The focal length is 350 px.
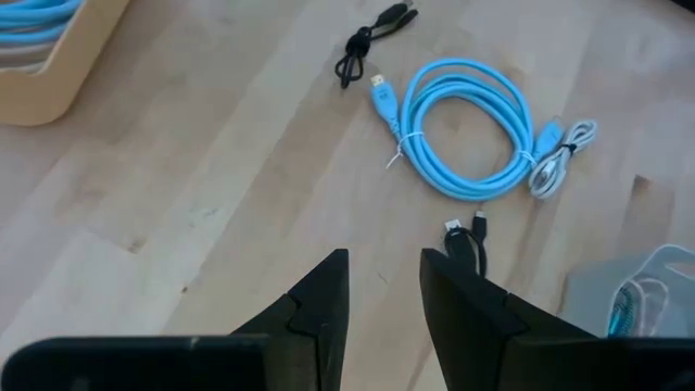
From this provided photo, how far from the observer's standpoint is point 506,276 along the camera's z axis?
31.1 cm

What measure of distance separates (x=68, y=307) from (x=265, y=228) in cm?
14.9

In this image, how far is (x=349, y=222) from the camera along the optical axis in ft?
0.98

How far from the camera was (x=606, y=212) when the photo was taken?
34.4 cm

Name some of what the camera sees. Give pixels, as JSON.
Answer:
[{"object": "black cable", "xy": [468, 241]}]

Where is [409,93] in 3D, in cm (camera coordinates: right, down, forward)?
(5.4, -9.5, 31.7)

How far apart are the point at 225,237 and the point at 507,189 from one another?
0.815ft

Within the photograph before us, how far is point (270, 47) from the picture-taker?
1.075 feet

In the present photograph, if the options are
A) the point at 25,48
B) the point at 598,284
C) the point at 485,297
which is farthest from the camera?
the point at 598,284

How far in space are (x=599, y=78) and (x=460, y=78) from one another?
0.561ft

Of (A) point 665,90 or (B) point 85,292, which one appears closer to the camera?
(B) point 85,292

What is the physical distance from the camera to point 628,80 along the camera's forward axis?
392 millimetres

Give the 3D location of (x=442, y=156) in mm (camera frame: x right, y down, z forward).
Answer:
(86, -40, 330)

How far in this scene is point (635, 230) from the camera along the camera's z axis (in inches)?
13.54

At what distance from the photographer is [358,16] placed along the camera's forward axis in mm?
352

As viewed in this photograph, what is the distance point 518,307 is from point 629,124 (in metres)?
0.42

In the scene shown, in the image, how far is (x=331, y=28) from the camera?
34.3 centimetres

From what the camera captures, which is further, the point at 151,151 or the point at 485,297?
the point at 151,151
